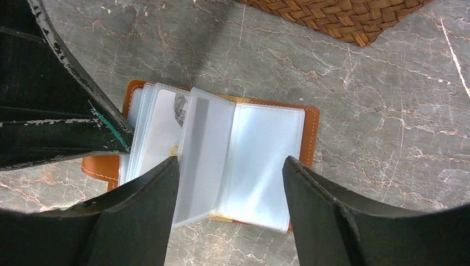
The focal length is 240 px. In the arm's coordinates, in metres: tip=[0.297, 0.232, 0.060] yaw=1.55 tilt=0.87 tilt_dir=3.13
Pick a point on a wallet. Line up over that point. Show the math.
Wallet: at (232, 136)
Going straight down, the gripper lands at: (232, 153)
Gap right in the picture ≈ 0.001 m
Gap up in the picture ≈ 0.014 m
Picture right, in the arm's axes = (cos(yaw), sin(yaw)) = (cos(1.55), sin(1.55)) = (0.021, 1.000)
Picture up, in the arm's axes = (-sin(yaw), cos(yaw)) = (-1.000, 0.021)
Move = gap right × picture right + gap up × picture up = 0.001 × (0.021, 1.000) + 0.014 × (-1.000, 0.021) = (-0.014, 0.001) m
Goal = tip + move = (0.297, 0.232) + (-0.014, 0.001) = (0.283, 0.233) m
Length of the move = √((-0.014)² + 0.001²) = 0.014 m
Lined up before moving (within 0.02 m)? 0.014 < 0.02, so yes
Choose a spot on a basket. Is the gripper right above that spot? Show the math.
Basket: at (353, 20)
Going straight down, the gripper lands at: (232, 153)
Gap right in the picture ≈ 0.083 m
Gap up in the picture ≈ 0.094 m
Picture right, in the arm's axes = (cos(yaw), sin(yaw)) = (cos(1.55), sin(1.55)) = (0.021, 1.000)
Picture up, in the arm's axes = (-sin(yaw), cos(yaw)) = (-1.000, 0.021)
Move = gap right × picture right + gap up × picture up = 0.083 × (0.021, 1.000) + 0.094 × (-1.000, 0.021) = (-0.092, 0.085) m
Goal = tip + move = (0.297, 0.232) + (-0.092, 0.085) = (0.205, 0.317) m
Length of the move = √((-0.092)² + 0.085²) = 0.125 m
Lined up (within 0.02 m)? 0.125 ≥ 0.02, so no
